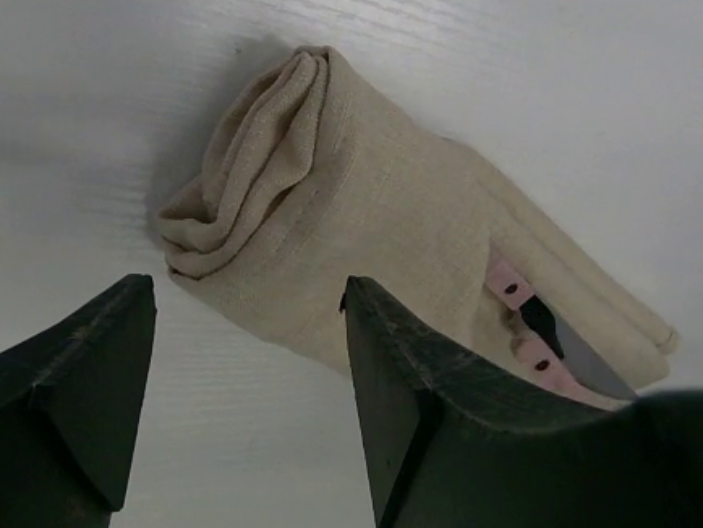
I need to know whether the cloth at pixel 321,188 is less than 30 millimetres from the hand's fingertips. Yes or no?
No
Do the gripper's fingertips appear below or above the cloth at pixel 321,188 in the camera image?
Below
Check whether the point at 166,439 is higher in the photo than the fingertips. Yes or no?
No
